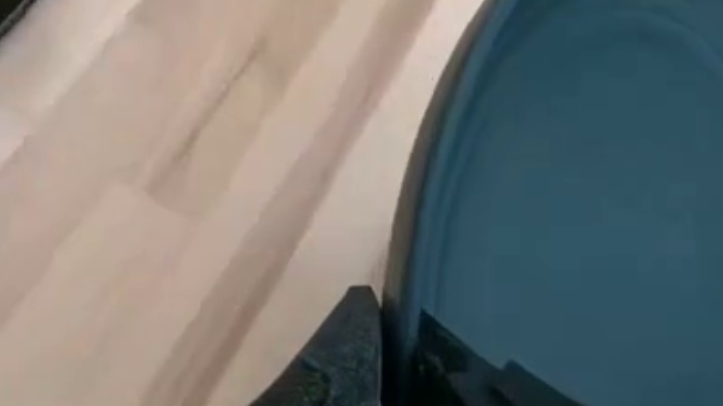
Point to a plate, then give the depth in cm. (x=645, y=188), 15.5cm
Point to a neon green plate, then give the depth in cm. I don't see the neon green plate anywhere in the frame.
